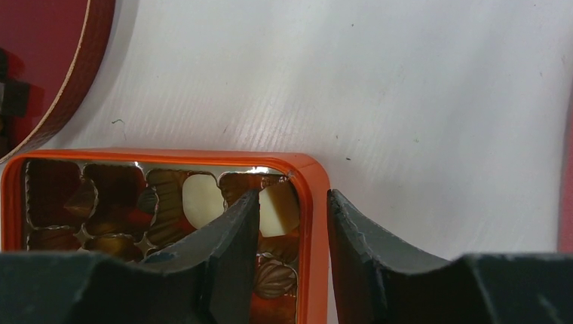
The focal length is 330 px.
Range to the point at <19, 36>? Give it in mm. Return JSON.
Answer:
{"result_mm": 253}
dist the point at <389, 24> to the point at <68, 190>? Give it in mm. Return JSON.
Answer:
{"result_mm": 213}
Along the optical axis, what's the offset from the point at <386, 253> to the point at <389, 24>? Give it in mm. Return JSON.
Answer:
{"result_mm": 104}
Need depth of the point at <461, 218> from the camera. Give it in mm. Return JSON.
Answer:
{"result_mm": 175}
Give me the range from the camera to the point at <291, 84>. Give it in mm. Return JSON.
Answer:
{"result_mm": 198}
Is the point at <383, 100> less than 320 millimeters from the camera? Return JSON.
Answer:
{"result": true}
